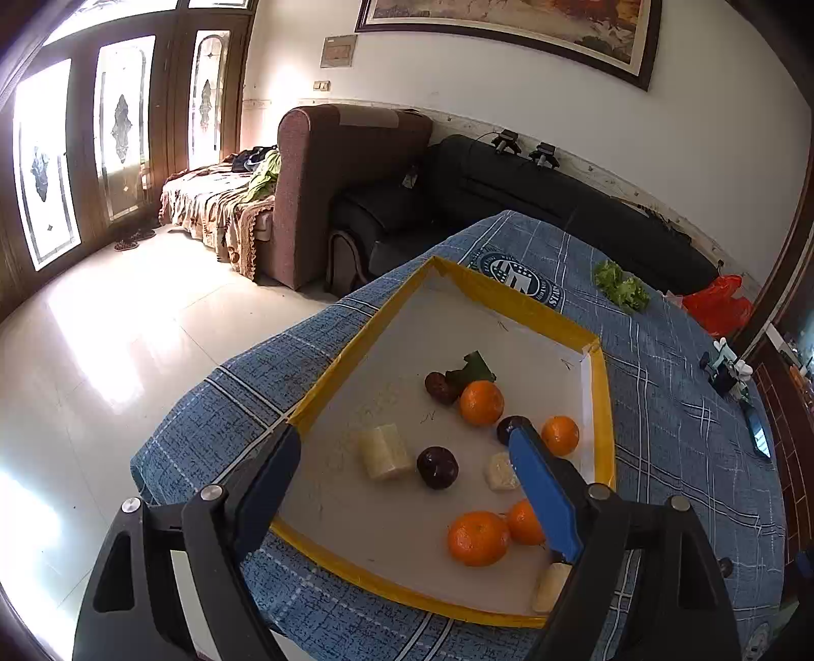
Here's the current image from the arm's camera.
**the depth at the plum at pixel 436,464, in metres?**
Approximately 0.191 metres.

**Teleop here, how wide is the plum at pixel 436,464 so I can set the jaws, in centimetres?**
Looks like 2.6 centimetres.

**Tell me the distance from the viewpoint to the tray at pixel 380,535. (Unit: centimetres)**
The depth is 16.8 centimetres.

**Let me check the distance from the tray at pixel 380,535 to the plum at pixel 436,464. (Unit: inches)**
My estimate is 2.3 inches.

